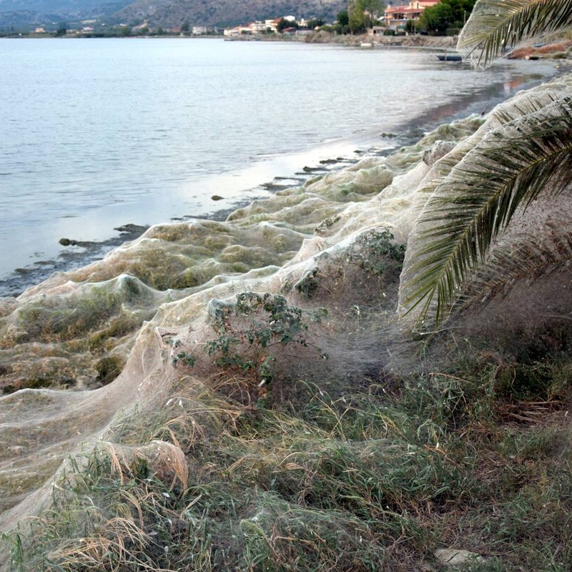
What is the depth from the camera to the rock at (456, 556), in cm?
367.2
